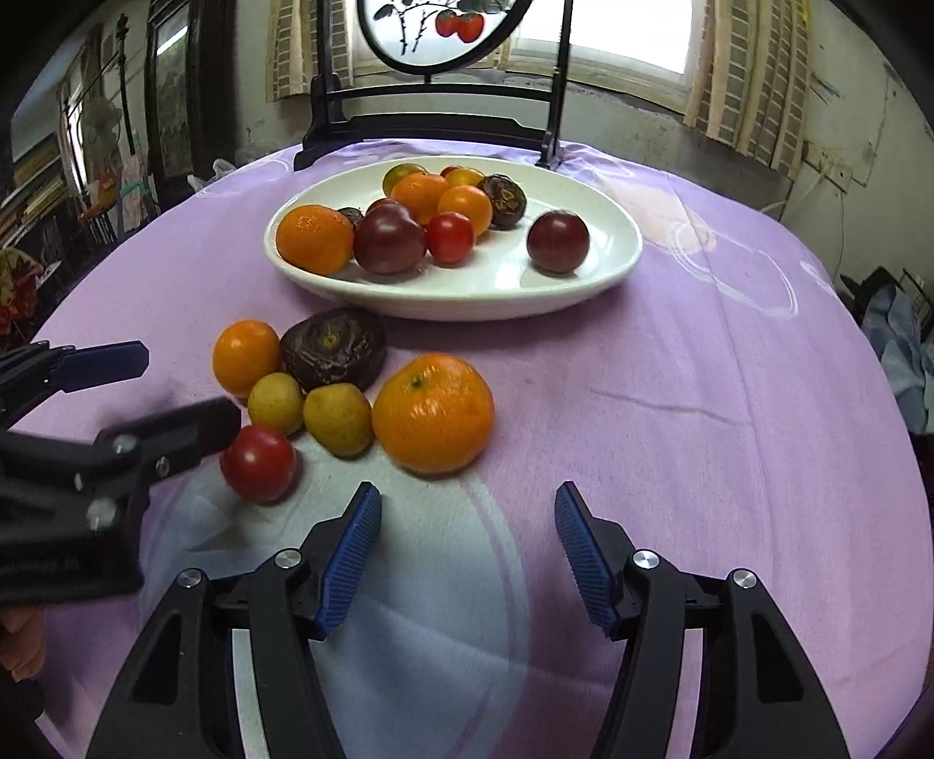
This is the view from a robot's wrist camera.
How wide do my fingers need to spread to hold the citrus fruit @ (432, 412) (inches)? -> ~1.6 inches
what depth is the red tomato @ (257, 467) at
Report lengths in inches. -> ~4.2 inches
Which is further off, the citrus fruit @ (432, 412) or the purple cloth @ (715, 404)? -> The purple cloth
